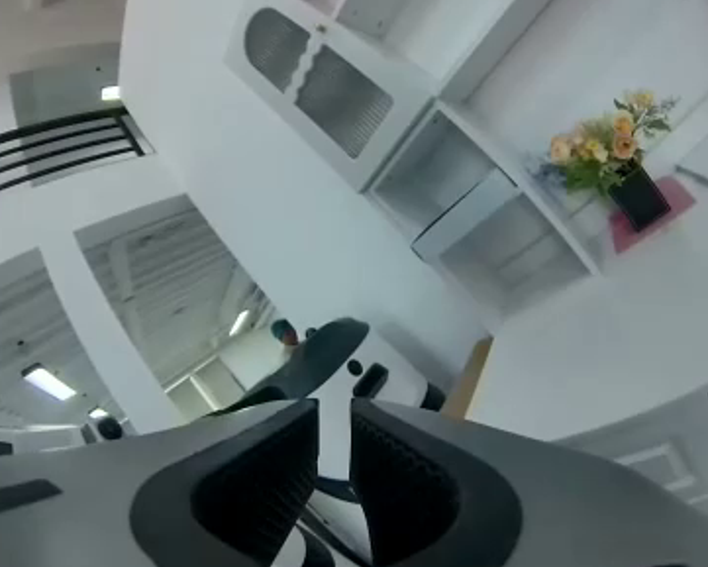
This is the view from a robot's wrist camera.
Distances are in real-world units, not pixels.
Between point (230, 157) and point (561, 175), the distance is 1.505m.
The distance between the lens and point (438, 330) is 1.170m.
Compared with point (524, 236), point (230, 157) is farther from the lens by 0.653m.
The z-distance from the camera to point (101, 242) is 1.639m.
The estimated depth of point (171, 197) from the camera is 1.873m.
